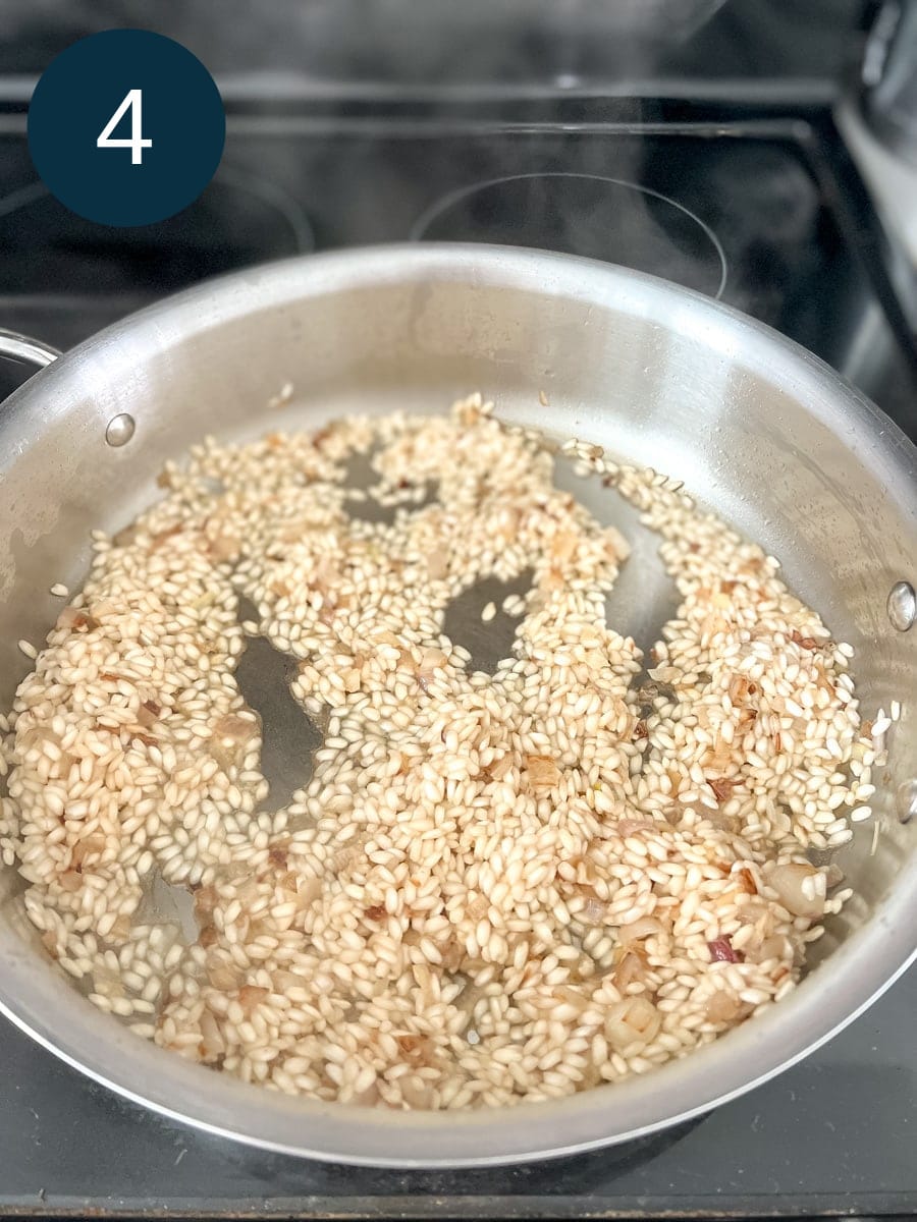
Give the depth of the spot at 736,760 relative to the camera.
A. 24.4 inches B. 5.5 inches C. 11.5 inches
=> A. 24.4 inches
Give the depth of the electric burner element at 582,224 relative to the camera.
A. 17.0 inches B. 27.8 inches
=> B. 27.8 inches
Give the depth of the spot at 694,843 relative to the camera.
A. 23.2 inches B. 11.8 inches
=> A. 23.2 inches
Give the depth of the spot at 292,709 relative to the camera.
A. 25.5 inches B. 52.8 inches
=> A. 25.5 inches
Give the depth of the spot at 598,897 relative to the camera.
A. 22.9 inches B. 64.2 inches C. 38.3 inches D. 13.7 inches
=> A. 22.9 inches
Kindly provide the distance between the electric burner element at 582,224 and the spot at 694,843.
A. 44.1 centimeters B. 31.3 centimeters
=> B. 31.3 centimeters
